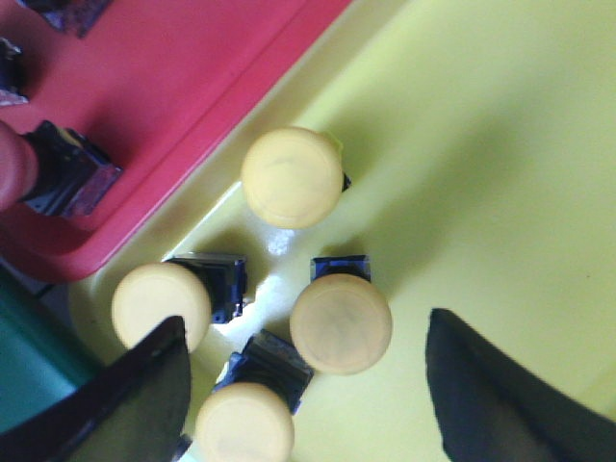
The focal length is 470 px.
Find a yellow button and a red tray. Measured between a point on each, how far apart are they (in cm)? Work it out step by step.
Yellow button: at (292, 168), depth ≈ 17.4 cm
Red tray: at (164, 76), depth ≈ 25.2 cm
Offset across the image ≈ 9.0 cm
Depth offset = 25.2 - 17.4 = 7.8 cm
Total distance = sqrt(offset across the image^2 + depth offset^2) = sqrt(9.0^2 + 7.8^2) = 11.9 cm
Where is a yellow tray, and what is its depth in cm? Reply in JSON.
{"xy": [469, 110], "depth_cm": 24.1}
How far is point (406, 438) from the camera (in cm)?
25.1
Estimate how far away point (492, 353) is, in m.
0.091
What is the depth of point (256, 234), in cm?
25.3
